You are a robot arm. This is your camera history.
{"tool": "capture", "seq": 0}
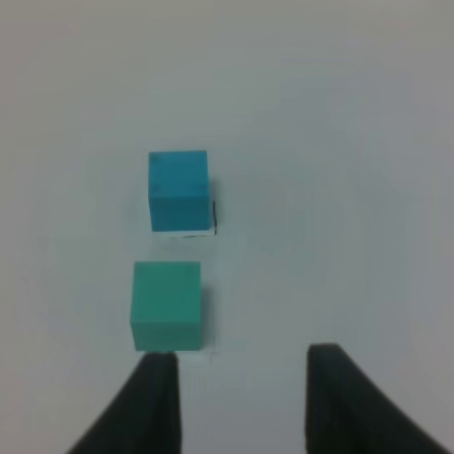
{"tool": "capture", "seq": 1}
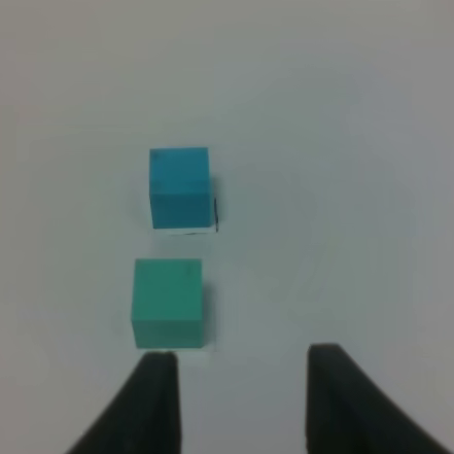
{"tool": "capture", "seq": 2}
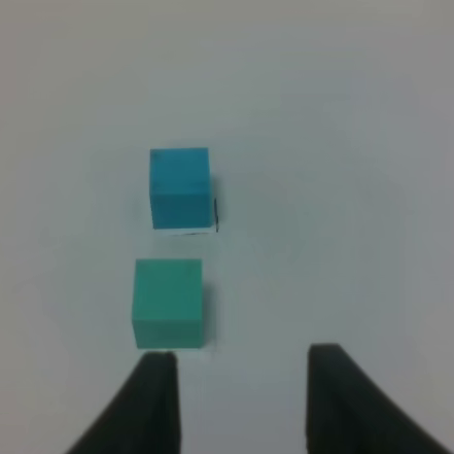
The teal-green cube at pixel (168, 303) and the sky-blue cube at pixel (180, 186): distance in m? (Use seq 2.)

0.085

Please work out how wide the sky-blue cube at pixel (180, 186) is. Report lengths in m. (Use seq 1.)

0.041

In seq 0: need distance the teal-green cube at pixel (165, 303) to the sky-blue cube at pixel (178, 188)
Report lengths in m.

0.084

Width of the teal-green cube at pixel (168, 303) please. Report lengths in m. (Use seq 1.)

0.041

